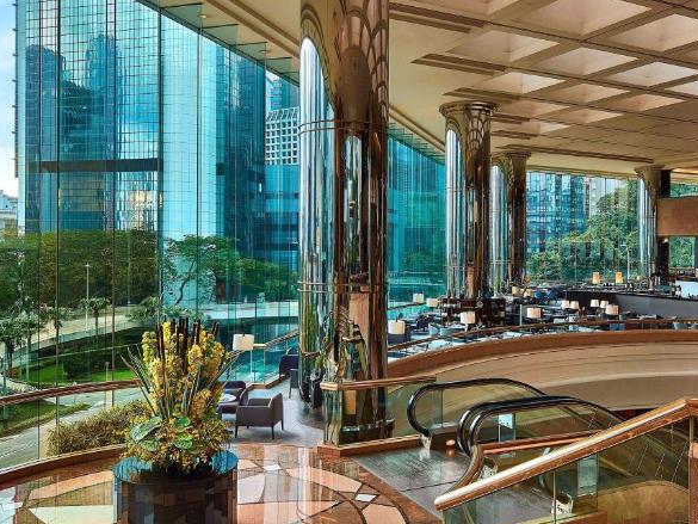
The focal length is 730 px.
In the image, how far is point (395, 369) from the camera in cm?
1028

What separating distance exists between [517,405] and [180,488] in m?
3.48

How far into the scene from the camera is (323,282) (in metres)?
7.98

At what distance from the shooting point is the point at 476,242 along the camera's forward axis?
15.3 meters

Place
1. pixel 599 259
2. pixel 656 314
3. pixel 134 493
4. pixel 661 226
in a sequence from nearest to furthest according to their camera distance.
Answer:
1. pixel 134 493
2. pixel 656 314
3. pixel 661 226
4. pixel 599 259

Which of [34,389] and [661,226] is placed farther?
[661,226]

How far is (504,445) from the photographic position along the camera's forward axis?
15.8 ft

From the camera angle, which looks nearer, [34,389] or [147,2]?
[34,389]

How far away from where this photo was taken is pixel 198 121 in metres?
11.2

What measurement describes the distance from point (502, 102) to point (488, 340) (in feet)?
16.4

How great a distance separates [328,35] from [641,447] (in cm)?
556

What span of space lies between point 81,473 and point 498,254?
45.2 feet

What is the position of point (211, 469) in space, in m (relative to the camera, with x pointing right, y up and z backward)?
(-1.01, -1.55, -5.62)

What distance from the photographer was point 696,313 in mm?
18651

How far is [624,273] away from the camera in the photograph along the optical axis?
1218 inches

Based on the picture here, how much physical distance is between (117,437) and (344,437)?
2577 mm

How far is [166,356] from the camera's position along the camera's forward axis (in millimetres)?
5958

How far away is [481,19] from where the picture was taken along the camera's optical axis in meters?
9.28

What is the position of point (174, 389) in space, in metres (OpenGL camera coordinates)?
(-1.33, -0.99, -5.89)

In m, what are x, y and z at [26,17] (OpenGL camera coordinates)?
(-3.21, 2.46, -7.87)

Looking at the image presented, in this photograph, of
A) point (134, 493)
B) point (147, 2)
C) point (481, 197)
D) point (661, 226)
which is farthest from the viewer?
point (661, 226)

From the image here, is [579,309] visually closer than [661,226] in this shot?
Yes

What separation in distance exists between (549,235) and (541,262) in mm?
1149
